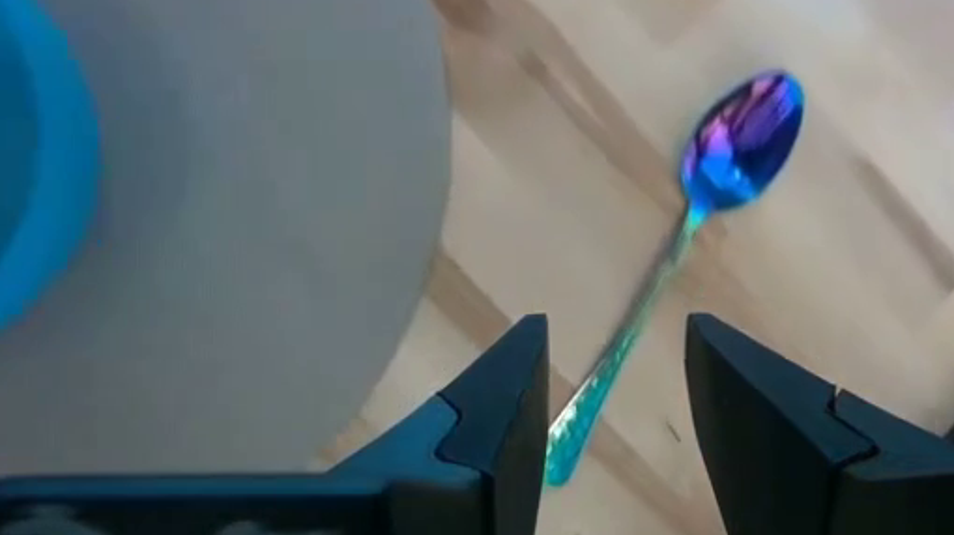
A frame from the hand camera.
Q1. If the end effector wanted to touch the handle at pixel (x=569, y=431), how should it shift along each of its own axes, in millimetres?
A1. left by 12 millimetres, down by 118 millimetres and forward by 128 millimetres

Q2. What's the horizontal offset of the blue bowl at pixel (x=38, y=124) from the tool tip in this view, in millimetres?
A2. left by 175 millimetres

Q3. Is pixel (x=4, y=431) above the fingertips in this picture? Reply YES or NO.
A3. NO

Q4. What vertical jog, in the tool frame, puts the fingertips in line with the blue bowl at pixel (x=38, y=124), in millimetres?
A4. up by 24 millimetres

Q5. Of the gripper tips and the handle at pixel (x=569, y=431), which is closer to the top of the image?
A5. the gripper tips

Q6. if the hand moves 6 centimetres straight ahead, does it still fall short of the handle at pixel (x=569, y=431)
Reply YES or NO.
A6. YES

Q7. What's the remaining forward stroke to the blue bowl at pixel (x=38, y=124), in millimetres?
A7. 90 millimetres

